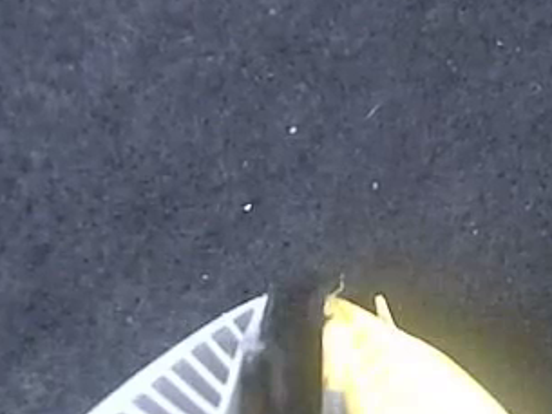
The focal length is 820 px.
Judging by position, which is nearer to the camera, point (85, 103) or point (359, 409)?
point (359, 409)

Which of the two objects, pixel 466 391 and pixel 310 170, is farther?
pixel 310 170

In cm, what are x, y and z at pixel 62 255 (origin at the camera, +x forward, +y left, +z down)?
(12.7, 3.1, 0.7)

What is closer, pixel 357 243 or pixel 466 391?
pixel 466 391

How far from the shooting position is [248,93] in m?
0.124

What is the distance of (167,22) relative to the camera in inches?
4.85

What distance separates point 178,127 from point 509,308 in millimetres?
58

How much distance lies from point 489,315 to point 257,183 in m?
0.041

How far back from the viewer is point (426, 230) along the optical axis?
125 mm

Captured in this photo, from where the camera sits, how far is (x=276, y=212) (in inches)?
4.92

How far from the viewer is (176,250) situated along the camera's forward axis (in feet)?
0.413

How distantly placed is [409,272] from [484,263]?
1.2 cm

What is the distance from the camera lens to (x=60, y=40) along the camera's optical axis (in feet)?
0.407

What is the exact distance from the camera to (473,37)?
0.122 m

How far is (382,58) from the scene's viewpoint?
4.81 inches

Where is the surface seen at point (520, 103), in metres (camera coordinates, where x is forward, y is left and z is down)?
(0.122, -0.037, -0.016)

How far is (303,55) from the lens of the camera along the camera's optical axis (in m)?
0.123

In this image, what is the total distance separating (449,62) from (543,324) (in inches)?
1.70

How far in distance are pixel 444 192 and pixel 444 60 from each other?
0.020 metres

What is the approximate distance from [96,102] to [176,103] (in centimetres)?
1.1

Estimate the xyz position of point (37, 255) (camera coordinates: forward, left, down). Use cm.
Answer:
(12.7, 3.5, 0.7)
